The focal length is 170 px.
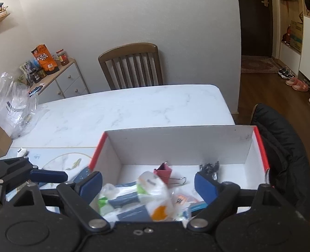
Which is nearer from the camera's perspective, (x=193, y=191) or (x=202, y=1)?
(x=193, y=191)

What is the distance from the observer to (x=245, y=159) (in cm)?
30.8

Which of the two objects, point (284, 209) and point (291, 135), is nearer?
point (284, 209)

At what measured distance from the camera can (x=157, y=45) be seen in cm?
111.7

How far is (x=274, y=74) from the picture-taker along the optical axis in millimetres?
1953

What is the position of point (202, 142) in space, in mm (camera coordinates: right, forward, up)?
(85, 300, -28)

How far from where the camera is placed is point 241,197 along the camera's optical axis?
7.8cm

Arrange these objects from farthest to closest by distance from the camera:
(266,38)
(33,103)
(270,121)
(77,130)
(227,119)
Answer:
(266,38)
(33,103)
(77,130)
(227,119)
(270,121)

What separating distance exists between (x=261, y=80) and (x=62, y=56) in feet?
7.39

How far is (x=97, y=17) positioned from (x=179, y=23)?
0.57 meters

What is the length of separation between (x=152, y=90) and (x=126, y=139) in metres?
0.33

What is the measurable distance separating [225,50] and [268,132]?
2.992 feet

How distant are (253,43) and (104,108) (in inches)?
108.56

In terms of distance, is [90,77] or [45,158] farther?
[90,77]

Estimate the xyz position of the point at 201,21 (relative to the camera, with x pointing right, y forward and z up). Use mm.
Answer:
(311, 958, 689)

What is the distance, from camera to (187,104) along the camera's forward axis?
51.0 centimetres

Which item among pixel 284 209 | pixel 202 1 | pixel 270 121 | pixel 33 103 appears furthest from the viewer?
pixel 202 1

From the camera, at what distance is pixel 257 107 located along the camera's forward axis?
422 mm

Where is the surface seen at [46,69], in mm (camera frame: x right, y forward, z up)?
(-831, 1093, 448)

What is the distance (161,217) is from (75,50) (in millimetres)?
1384

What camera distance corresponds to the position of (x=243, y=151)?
0.29 m

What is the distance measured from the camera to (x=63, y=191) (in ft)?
0.26

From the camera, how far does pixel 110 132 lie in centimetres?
31.9
